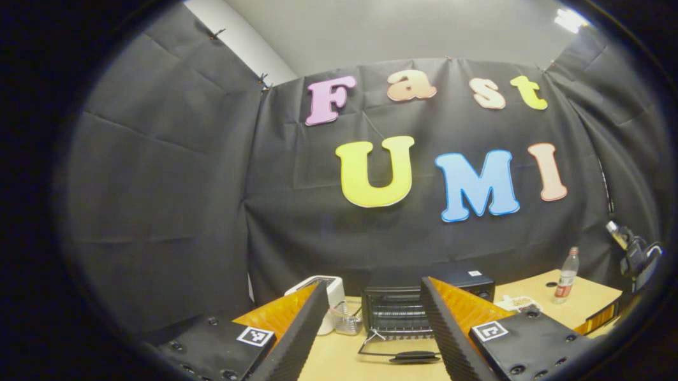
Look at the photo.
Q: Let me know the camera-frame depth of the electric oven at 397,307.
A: 53.3 cm
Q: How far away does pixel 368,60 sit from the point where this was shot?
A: 226.6 cm
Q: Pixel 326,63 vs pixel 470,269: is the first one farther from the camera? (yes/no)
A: yes
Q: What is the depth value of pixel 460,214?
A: 70.1 cm
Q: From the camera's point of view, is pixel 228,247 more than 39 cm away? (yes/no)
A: yes
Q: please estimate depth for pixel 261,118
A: 113.7 cm
